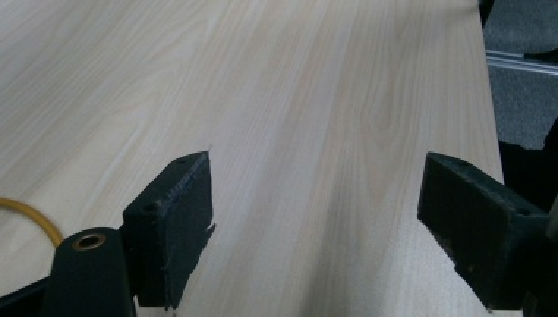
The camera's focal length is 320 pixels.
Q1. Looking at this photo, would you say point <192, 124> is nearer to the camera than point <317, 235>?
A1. No.

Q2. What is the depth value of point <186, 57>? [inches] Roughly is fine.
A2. 10 in.

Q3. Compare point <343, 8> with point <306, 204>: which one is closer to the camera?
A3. Point <306, 204>.

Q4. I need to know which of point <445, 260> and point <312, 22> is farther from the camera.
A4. Point <312, 22>.

